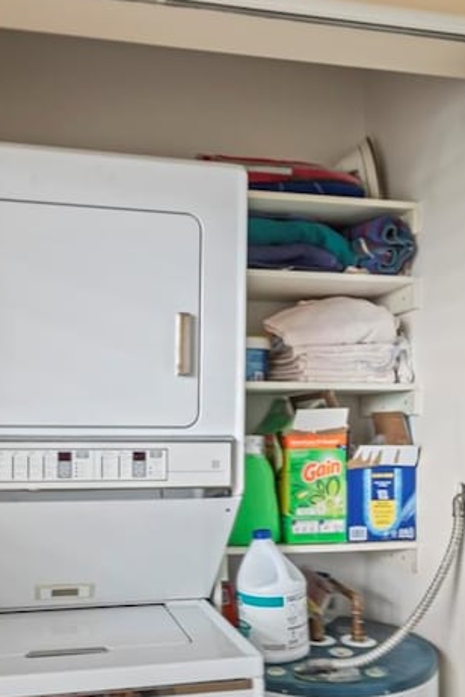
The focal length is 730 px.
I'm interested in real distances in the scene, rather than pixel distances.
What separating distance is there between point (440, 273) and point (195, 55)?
112 centimetres

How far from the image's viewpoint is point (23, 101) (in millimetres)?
2362

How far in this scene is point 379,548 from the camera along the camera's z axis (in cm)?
215

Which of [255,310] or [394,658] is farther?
[255,310]

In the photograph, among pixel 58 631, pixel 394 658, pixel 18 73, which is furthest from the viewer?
pixel 18 73

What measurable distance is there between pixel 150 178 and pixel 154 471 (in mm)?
682

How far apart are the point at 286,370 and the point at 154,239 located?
674 mm

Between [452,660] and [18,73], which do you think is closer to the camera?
[452,660]

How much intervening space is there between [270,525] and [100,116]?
1398 millimetres

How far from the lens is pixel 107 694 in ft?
4.51

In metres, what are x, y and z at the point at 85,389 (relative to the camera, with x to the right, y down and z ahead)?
(-0.34, 0.10, 1.67)

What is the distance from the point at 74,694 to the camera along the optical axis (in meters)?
1.36

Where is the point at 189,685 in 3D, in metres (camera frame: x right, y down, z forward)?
(-0.09, 0.69, 1.43)

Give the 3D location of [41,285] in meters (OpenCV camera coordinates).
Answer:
(-0.43, -0.14, 1.65)

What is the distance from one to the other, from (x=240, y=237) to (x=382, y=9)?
55 centimetres

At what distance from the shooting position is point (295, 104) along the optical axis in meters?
2.62

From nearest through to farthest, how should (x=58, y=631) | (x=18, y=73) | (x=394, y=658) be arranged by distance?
(x=58, y=631)
(x=394, y=658)
(x=18, y=73)

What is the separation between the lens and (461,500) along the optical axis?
195 cm

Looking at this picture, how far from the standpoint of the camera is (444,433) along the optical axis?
6.87 ft

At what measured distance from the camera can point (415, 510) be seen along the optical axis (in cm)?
220

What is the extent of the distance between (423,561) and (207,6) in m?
1.56

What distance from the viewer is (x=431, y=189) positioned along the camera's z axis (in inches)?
88.3
